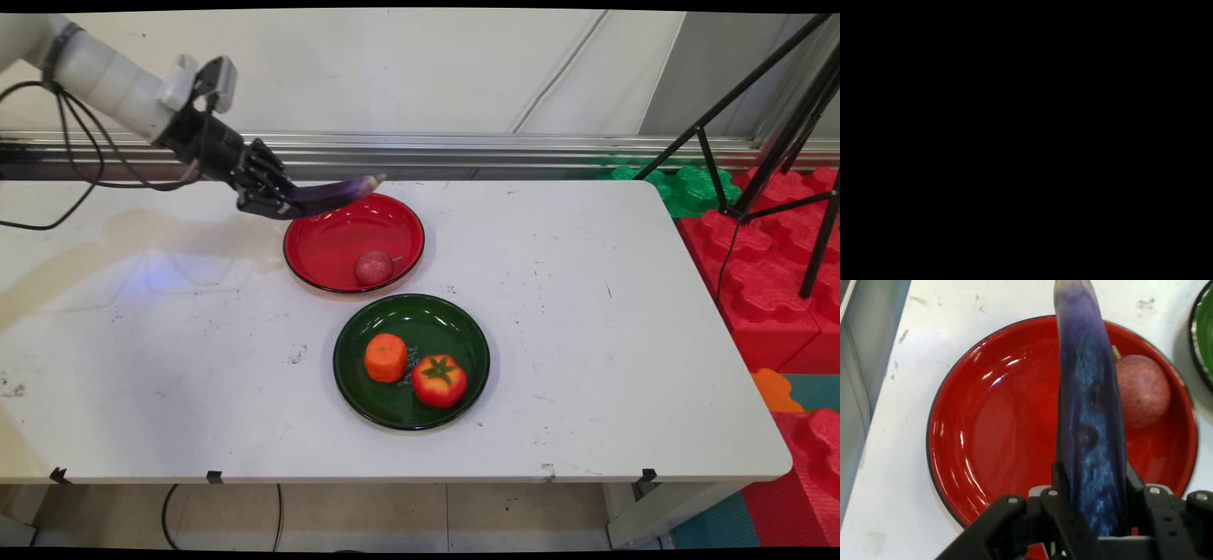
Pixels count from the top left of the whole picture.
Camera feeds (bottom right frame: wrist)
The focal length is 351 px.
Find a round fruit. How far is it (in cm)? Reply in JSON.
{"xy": [1143, 391], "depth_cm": 29.8}
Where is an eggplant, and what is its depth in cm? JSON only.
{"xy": [1090, 426], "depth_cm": 15.6}
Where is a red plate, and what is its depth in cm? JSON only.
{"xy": [998, 432], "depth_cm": 35.4}
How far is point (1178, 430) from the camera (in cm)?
31.4
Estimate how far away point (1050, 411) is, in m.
0.357
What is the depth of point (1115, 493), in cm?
14.9
